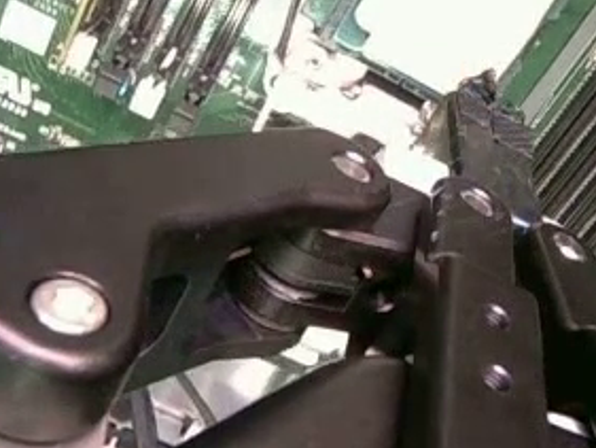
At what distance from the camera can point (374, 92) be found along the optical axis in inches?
8.92

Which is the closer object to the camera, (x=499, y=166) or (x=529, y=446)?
(x=529, y=446)

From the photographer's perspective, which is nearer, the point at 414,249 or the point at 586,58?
the point at 414,249

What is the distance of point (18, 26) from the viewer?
236mm

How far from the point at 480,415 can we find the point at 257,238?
0.137 ft

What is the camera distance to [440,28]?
8.34 inches

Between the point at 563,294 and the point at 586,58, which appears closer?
the point at 563,294

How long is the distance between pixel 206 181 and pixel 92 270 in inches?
0.91

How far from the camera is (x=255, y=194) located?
0.099 metres

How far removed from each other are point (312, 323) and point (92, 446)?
0.147 feet

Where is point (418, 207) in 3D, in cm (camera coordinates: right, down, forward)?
(1.8, -0.3, 12.7)

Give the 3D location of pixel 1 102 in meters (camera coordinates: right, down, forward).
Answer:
(-0.084, -0.035, 0.250)

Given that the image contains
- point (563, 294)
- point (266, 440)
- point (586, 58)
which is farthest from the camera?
point (586, 58)

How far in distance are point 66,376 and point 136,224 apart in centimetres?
2.1

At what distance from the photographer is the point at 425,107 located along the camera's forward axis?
22.8 cm

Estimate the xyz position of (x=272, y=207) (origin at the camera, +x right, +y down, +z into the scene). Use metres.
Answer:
(-0.003, -0.002, 0.100)

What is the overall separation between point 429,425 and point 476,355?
0.013 m

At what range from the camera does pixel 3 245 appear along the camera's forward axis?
75mm

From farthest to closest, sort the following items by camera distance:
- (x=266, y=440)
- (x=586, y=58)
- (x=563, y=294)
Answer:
(x=586, y=58) > (x=563, y=294) > (x=266, y=440)

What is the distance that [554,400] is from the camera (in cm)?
10.3

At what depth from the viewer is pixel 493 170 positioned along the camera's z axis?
0.459ft

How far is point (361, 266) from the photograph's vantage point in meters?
0.113
